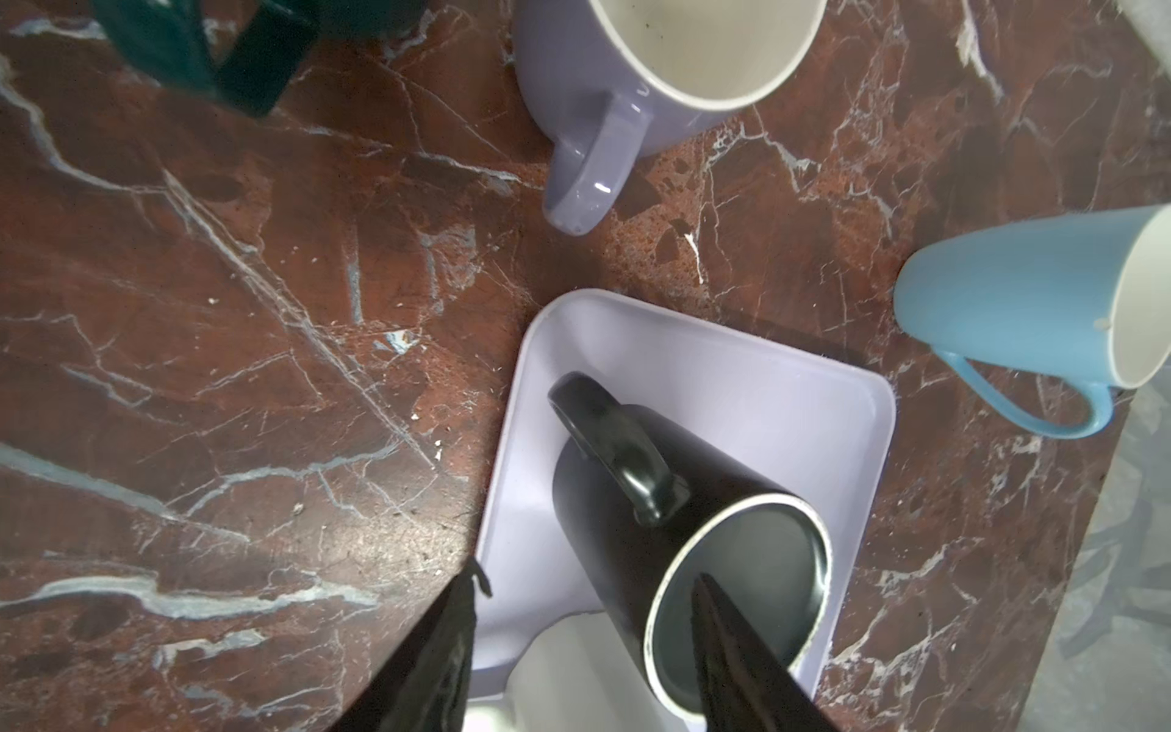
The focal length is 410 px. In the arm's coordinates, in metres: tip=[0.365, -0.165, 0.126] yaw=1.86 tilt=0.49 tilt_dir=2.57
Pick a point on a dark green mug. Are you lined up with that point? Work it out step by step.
Dark green mug: at (156, 32)
Going straight down, the gripper lands at: (499, 448)
Error right in the picture ≈ -0.072 m
Error up in the picture ≈ 0.106 m
Picture right, in the arm's axes = (cos(yaw), sin(yaw)) = (cos(1.86), sin(1.86)) = (-0.285, 0.958)
Picture up, in the arm's axes = (-sin(yaw), cos(yaw)) = (-0.958, -0.285)
Move = error right × picture right + error up × picture up = -0.072 × (-0.285, 0.958) + 0.106 × (-0.958, -0.285) = (-0.081, -0.099) m
Target = tip + move = (0.365, -0.165) + (-0.081, -0.099) = (0.284, -0.264) m
Length of the move = √((-0.081)² + (-0.099)²) = 0.128 m
Lined up (within 0.02 m)? 0.128 ≥ 0.02, so no
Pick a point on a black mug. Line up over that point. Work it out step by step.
Black mug: at (665, 512)
Going straight down, the gripper lands at: (499, 448)
Error right in the picture ≈ 0.037 m
Error up in the picture ≈ 0.001 m
Picture right, in the arm's axes = (cos(yaw), sin(yaw)) = (cos(1.86), sin(1.86)) = (-0.285, 0.958)
Picture up, in the arm's axes = (-sin(yaw), cos(yaw)) = (-0.958, -0.285)
Move = error right × picture right + error up × picture up = 0.037 × (-0.285, 0.958) + 0.001 × (-0.958, -0.285) = (-0.012, 0.035) m
Target = tip + move = (0.365, -0.165) + (-0.012, 0.035) = (0.353, -0.130) m
Length of the move = √((-0.012)² + 0.035²) = 0.037 m
Lined up to begin with (within 0.02 m)? 0.037 ≥ 0.02, so no
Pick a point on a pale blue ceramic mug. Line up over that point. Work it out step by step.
Pale blue ceramic mug: at (1046, 296)
Going straight down, the gripper lands at: (499, 448)
Error right in the picture ≈ 0.261 m
Error up in the picture ≈ 0.063 m
Picture right, in the arm's axes = (cos(yaw), sin(yaw)) = (cos(1.86), sin(1.86)) = (-0.285, 0.958)
Picture up, in the arm's axes = (-sin(yaw), cos(yaw)) = (-0.958, -0.285)
Move = error right × picture right + error up × picture up = 0.261 × (-0.285, 0.958) + 0.063 × (-0.958, -0.285) = (-0.135, 0.232) m
Target = tip + move = (0.365, -0.165) + (-0.135, 0.232) = (0.230, 0.067) m
Length of the move = √((-0.135)² + 0.232²) = 0.268 m
Lined up to begin with (within 0.02 m)? 0.268 ≥ 0.02, so no
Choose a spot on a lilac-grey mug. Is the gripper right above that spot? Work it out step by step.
Lilac-grey mug: at (632, 72)
Going straight down, the gripper lands at: (499, 448)
Error right in the picture ≈ 0.024 m
Error up in the picture ≈ 0.119 m
Picture right, in the arm's axes = (cos(yaw), sin(yaw)) = (cos(1.86), sin(1.86)) = (-0.285, 0.958)
Picture up, in the arm's axes = (-sin(yaw), cos(yaw)) = (-0.958, -0.285)
Move = error right × picture right + error up × picture up = 0.024 × (-0.285, 0.958) + 0.119 × (-0.958, -0.285) = (-0.121, -0.011) m
Target = tip + move = (0.365, -0.165) + (-0.121, -0.011) = (0.244, -0.176) m
Length of the move = √((-0.121)² + (-0.011)²) = 0.121 m
Lined up (within 0.02 m)? 0.121 ≥ 0.02, so no
